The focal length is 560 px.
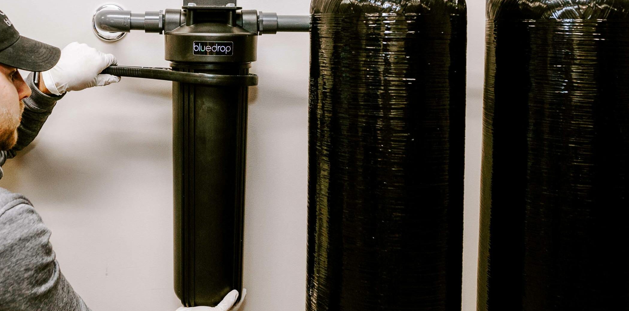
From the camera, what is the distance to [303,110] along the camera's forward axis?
3.86 ft

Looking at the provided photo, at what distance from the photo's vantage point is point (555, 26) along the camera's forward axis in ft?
2.29

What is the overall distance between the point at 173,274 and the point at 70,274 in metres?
0.23

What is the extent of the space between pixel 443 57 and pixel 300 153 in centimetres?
55

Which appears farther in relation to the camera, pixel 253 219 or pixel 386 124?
pixel 253 219

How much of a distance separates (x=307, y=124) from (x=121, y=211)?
43cm

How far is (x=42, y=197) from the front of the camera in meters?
1.14

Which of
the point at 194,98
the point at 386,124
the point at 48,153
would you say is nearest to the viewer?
the point at 386,124

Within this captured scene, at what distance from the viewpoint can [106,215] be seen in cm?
116

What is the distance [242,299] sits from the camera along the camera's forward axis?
1.09 meters

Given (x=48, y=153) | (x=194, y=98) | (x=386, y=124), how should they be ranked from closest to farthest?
(x=386, y=124)
(x=194, y=98)
(x=48, y=153)

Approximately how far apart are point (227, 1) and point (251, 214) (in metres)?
0.46

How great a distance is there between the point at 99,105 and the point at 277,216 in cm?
43

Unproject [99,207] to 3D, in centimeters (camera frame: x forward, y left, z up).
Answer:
(116, 45, -11)

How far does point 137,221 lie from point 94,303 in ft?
0.66

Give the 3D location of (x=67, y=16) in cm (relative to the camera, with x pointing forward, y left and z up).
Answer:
(108, 49, 27)

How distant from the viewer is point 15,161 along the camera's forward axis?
112cm

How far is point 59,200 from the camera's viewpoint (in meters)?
1.14

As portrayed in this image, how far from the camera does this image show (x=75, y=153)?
1.13 meters

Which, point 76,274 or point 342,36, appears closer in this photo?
point 342,36

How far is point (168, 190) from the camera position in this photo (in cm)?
117

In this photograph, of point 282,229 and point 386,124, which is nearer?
point 386,124

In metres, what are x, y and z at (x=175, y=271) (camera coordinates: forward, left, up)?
(1.05, 0.26, -0.22)
